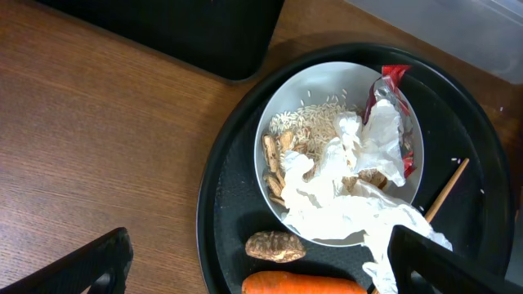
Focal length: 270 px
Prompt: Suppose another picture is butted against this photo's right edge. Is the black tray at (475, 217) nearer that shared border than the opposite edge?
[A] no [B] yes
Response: B

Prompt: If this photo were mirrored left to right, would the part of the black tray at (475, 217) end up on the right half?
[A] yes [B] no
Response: B

